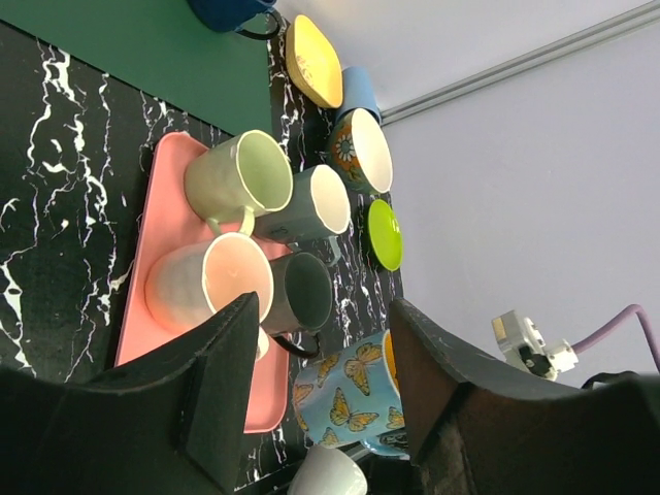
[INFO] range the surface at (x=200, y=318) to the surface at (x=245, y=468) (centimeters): 20.7
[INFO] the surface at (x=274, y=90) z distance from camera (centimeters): 62.7
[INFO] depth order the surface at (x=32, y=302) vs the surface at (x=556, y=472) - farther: surface at (x=32, y=302)
